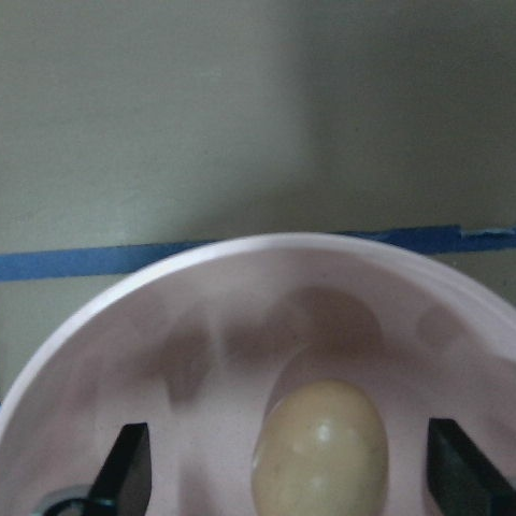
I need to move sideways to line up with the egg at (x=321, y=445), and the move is 1 cm to the right.
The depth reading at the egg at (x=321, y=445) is 15 cm.
